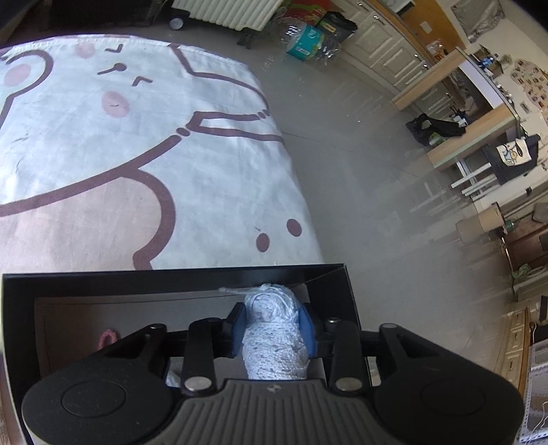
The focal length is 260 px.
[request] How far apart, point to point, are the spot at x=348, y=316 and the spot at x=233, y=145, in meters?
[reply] 0.227
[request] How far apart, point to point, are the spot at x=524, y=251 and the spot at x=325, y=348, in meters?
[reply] 4.247
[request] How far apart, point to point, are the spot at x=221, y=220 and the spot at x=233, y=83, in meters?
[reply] 0.246
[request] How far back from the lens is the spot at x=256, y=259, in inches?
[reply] 9.5
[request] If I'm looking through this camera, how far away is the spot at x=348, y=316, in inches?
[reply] 7.8
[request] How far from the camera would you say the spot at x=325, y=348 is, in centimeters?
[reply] 11.7
